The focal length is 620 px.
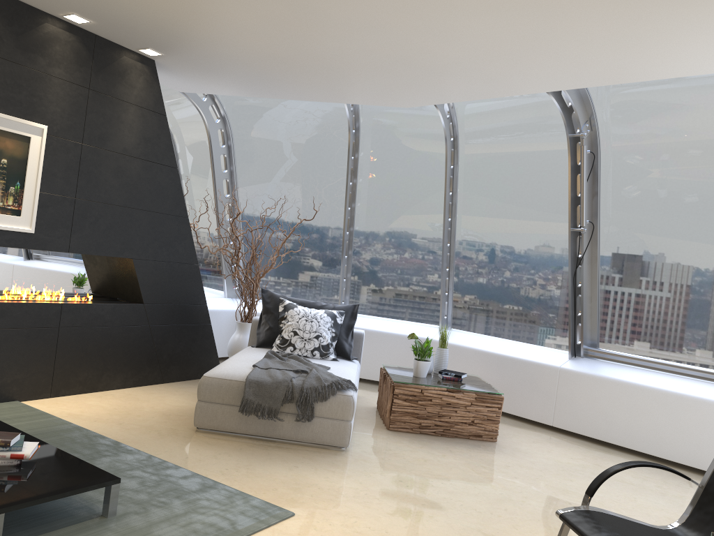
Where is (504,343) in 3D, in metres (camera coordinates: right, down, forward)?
(1.60, 0.81, 6.70)

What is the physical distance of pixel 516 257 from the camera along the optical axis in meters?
6.67

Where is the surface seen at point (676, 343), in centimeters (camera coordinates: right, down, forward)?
(293, 69, 567)

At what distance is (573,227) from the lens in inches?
231

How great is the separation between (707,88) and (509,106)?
1776mm

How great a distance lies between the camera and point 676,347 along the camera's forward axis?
5.68 m

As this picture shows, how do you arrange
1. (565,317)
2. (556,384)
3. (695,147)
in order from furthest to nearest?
(565,317), (556,384), (695,147)

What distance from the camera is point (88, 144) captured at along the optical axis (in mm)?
4933

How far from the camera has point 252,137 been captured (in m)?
7.46

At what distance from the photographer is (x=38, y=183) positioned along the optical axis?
4590 mm

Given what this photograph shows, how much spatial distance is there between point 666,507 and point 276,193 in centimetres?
524

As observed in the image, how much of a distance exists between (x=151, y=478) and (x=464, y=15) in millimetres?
3233

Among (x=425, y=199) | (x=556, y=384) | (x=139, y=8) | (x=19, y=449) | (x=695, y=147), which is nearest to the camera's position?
(x=19, y=449)

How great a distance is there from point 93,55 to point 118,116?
19.8 inches

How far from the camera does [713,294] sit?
5370 mm

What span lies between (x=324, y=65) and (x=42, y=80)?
2111 mm

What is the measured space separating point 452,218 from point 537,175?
46.2 inches

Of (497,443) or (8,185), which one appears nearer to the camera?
(8,185)

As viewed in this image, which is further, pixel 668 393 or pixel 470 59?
pixel 668 393

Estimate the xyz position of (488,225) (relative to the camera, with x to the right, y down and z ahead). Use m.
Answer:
(1.45, -0.47, 6.84)

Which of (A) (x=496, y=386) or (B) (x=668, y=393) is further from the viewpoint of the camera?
(A) (x=496, y=386)

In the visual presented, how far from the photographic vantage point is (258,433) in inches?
176

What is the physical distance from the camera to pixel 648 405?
538 cm
